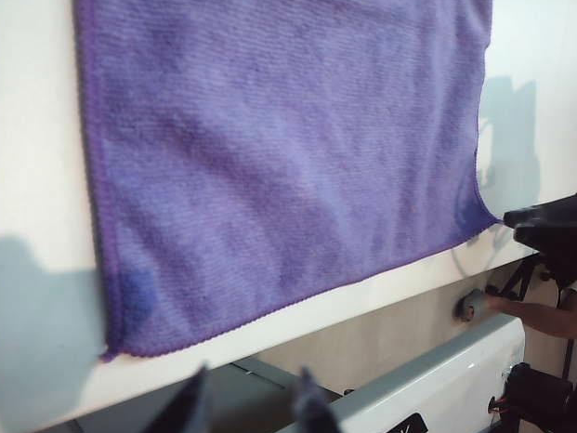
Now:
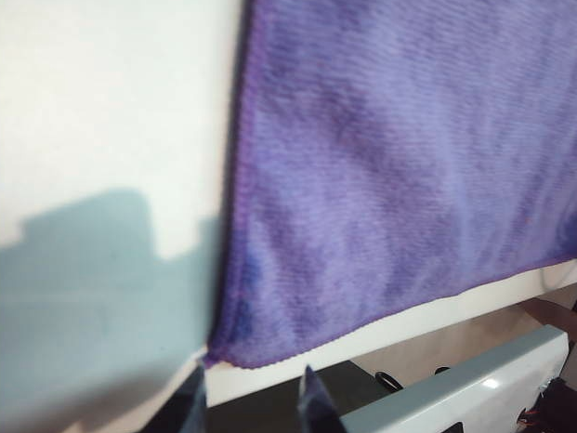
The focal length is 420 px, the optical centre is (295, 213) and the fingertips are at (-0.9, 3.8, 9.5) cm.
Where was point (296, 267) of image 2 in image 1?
[173, 263]
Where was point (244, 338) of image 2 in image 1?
[134, 328]
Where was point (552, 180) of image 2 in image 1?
[426, 172]
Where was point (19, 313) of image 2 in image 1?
out of view
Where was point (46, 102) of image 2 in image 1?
out of view
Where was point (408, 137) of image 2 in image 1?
[250, 146]
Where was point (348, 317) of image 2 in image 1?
[244, 306]
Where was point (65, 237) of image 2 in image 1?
out of view
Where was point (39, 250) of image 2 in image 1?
out of view
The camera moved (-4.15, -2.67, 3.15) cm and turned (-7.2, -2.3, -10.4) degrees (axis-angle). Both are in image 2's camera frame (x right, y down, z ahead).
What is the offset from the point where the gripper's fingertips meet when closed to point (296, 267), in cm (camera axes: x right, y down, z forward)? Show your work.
In image 1: (173, 263)
Lens distortion: small
Corrected for the turn = (173, 263) rotated by (7.2, 2.3, 10.4) degrees = (189, 189)
Shift in x = 189 - 296 = -107 px
Pixels from centre = 189 - 295 = -106 px
Depth = (focal length * move right - pixels from centre * move ahead) / shift = (420 * (-4.15) - (-106) * 3.15) / (-107) = (-1743 - (-333.9)) / (-107) = -1409.1 / (-107) = 13.2 cm
Right of the camera = (x - centre x) * depth / focal length = (296 - 295) * 13.2 / 420 = 0.0 cm
Down from the camera = (y - centre y) * depth / focal length = (267 - 213) * 13.2 / 420 = 1.7 cm
From the fingertips = (right, down, depth) - fingertips = (0.0, 1.7, 13.2) - (-0.9, 3.8, 9.5) = (0.9, -2.1, 3.7) cm
If I closed now, would that point be between the fingertips? no
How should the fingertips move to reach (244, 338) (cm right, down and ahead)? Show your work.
In image 1: (134, 328)
Lens distortion: small
Corrected for the turn = (134, 328) rotated by (7.2, 2.3, 10.4) degrees = (144, 244)
Shift in x = 144 - 244 = -100 px
Pixels from centre = 144 - 295 = -151 px
Depth = (focal length * move right - pixels from centre * move ahead) / shift = (420 * (-4.15) - (-151) * 3.15) / (-100) = (-1743 - (-475.65)) / (-100) = -1267.35 / (-100) = 12.7 cm
Right of the camera = (x - centre x) * depth / focal length = (244 - 295) * 12.7 / 420 = -1.5 cm
Down from the camera = (y - centre y) * depth / focal length = (338 - 213) * 12.7 / 420 = 3.8 cm
From the fingertips = (right, down, depth) - fingertips = (-1.5, 3.8, 12.7) - (-0.9, 3.8, 9.5) = (-0.6, 0.0, 3.2) cm
If I closed now, would that point be between the fingertips? no
